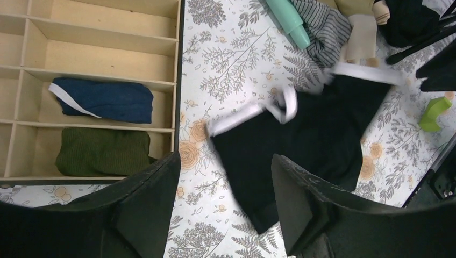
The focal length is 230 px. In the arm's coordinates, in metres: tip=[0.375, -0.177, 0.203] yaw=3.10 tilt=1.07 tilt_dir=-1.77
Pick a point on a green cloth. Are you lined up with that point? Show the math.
Green cloth: pixel (101, 152)
Where the gripper would land if it went straight down: (189, 166)
Offset right in the image ≈ -0.103 m
Offset up in the image ≈ 0.012 m
Image right, in the arm's axes = (cos(yaw), sin(yaw)) = (cos(3.10), sin(3.10)) = (-0.999, 0.042)
Image up, in the arm's axes = (-sin(yaw), cos(yaw)) = (-0.042, -0.999)
Move = offset right * image right + offset up * image up = -0.103 * (-0.999, 0.042) + 0.012 * (-0.042, -0.999) = (0.102, -0.016) m
New position = tip + move = (0.375, -0.177) + (0.102, -0.016) = (0.477, -0.193) m
Length of the move = sqrt(0.102^2 + (-0.016)^2) = 0.103 m
Lined up (within 0.02 m)? 0.103 >= 0.02, so no
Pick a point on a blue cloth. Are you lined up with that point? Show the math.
Blue cloth: pixel (118, 101)
Where the gripper would land if it went straight down: (189, 166)
Offset right in the image ≈ -0.091 m
Offset up in the image ≈ 0.070 m
Image right, in the arm's axes = (cos(yaw), sin(yaw)) = (cos(3.10), sin(3.10)) = (-0.999, 0.042)
Image up, in the arm's axes = (-sin(yaw), cos(yaw)) = (-0.042, -0.999)
Move = offset right * image right + offset up * image up = -0.091 * (-0.999, 0.042) + 0.070 * (-0.042, -0.999) = (0.088, -0.074) m
New position = tip + move = (0.375, -0.177) + (0.088, -0.074) = (0.463, -0.251) m
Length of the move = sqrt(0.088^2 + (-0.074)^2) = 0.115 m
Lined up (within 0.02 m)? 0.115 >= 0.02, so no
